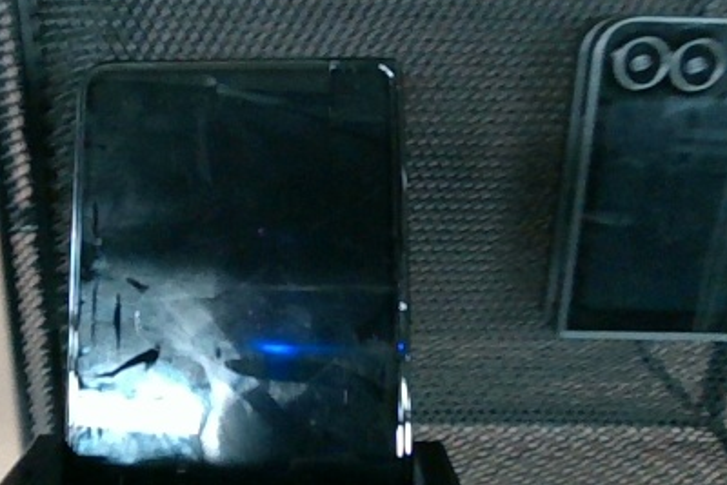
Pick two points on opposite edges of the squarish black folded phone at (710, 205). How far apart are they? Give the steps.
Real span ≈ 8.1 cm
Opposite edges: (710, 20), (710, 335)
Span in the image = 335 − 20 = 315 px
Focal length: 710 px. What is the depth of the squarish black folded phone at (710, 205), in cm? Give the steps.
Depth = focal length × real span / span in the image = 710 × 8.1 / 315 = 18.3 cm
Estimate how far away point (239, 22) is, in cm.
29.4
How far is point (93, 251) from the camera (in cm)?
15.3
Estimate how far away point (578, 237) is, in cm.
17.8
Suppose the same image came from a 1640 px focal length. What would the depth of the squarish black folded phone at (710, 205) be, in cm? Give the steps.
Depth = focal length × real span / span in the image = 1640 × 8.1 / 315 = 42.2 cm
